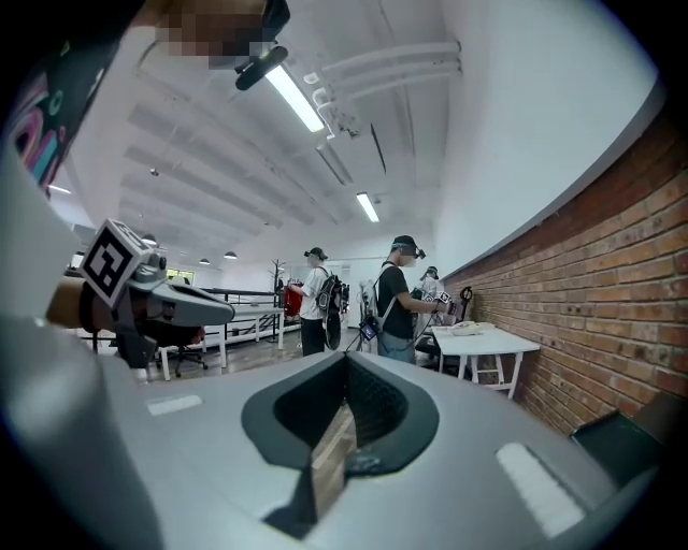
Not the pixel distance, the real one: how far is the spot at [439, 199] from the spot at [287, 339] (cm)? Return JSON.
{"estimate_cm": 417}
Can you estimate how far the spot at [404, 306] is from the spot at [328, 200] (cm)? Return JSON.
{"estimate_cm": 356}
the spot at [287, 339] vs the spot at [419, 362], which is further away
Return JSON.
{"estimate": "spot at [287, 339]"}
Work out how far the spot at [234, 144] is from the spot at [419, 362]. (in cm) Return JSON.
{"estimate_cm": 437}
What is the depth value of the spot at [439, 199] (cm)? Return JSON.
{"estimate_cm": 282}
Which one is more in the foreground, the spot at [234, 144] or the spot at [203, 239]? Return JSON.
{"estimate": "spot at [234, 144]"}
